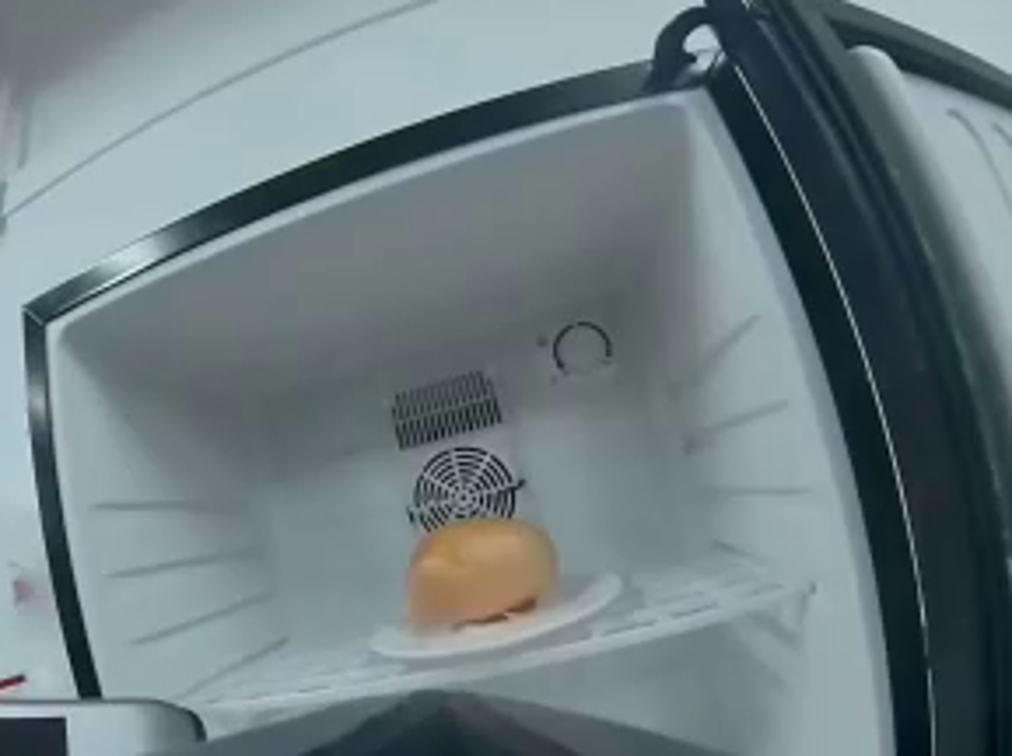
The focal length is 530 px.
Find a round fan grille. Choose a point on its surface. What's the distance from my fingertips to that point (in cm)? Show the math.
Where the fingertips would meet: at (424, 683), depth ≈ 10.7 cm
Round fan grille: at (460, 484), depth ≈ 41.6 cm
Forward = object depth - fingertip depth = 41.6 - 10.7 = 30.9 cm
Right of the fingertips ≈ 0.9 cm
Down from the fingertips ≈ -1.4 cm
Straight-line distance = √(forward² + right² + down²) = √(30.9² + 0.9² + (-1.4)²) = 30.9 cm
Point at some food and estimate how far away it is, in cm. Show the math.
Location: (470, 568)
Edges: (407, 581), (553, 560)
Apparent span = √((553 - 407)² + (581 - 560)²) = 148 px
Actual span ≈ 8.4 cm
Distance from the camera = focal length · actual span / apparent span = 530 · 8.4 / 148 = 30.1 cm
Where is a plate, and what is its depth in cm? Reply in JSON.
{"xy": [491, 642], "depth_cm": 25.5}
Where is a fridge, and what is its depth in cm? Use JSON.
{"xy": [782, 313], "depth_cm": 19.6}
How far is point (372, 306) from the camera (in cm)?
34.6
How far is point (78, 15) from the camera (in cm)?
118.6
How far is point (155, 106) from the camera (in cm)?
107.4
